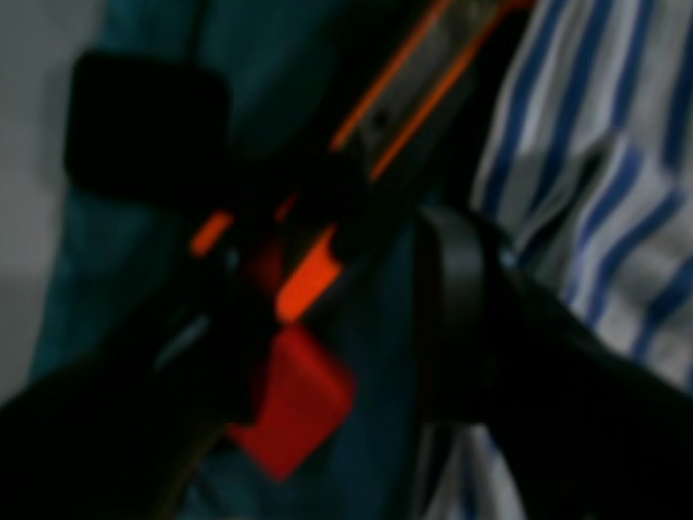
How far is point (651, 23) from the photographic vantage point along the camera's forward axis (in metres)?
0.146

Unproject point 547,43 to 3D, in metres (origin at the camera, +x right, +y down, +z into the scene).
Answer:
(0.056, -0.061, 0.143)

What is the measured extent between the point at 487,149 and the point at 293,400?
9.4cm

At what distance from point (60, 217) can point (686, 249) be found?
19.7 centimetres

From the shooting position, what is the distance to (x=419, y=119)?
149mm

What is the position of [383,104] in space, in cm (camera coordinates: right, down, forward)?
(1.1, -4.5, 14.9)

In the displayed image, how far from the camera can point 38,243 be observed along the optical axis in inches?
7.12

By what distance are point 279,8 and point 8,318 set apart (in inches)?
5.66

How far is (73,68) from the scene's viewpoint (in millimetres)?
170

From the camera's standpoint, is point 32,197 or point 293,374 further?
point 32,197

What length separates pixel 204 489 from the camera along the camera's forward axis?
179 mm

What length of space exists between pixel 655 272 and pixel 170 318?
0.123 m

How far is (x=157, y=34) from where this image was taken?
0.559 ft

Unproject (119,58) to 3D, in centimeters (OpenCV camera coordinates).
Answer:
(-7.4, -6.5, 16.9)

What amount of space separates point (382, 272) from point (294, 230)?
0.113 feet

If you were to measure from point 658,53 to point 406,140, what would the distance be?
0.077 metres

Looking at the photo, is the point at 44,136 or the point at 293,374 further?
the point at 44,136

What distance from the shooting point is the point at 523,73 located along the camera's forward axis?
5.72 inches

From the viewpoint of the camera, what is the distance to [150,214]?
0.175 m

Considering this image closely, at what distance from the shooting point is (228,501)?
17.9cm
